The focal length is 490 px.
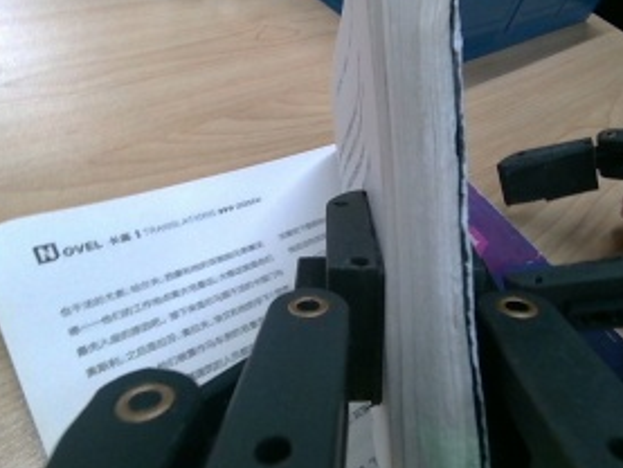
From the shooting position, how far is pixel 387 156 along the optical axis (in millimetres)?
77

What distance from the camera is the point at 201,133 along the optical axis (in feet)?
0.712

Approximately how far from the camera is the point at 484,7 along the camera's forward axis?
0.285 meters

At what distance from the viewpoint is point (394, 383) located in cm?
7.8

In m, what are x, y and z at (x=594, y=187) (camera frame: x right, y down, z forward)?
(0.127, -0.021, 0.209)

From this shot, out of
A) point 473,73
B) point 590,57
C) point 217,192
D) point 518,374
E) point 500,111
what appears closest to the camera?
point 518,374

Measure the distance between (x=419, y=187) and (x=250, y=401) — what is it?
0.129 ft

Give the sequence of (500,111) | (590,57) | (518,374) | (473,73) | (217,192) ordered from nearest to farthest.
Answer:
(518,374)
(217,192)
(500,111)
(473,73)
(590,57)

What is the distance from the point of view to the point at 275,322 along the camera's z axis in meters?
0.073

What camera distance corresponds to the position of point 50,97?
21.2cm

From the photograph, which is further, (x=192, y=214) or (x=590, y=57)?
(x=590, y=57)

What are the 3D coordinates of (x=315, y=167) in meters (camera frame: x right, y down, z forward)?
(0.002, -0.029, 0.215)

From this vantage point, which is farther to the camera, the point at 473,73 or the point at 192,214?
the point at 473,73

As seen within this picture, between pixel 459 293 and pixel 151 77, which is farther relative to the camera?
pixel 151 77

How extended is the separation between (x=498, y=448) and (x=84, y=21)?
0.267 m

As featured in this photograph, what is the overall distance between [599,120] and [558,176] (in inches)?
5.35

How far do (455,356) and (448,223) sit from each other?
20mm

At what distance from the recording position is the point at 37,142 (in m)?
0.194

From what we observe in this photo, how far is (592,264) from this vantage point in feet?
0.482

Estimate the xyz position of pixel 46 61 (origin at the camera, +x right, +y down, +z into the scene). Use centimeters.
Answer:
(-11.6, -7.6, 22.6)

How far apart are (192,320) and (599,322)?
13.1 cm

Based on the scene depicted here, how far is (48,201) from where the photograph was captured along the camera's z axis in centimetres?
17.8

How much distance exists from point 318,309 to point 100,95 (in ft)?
0.600
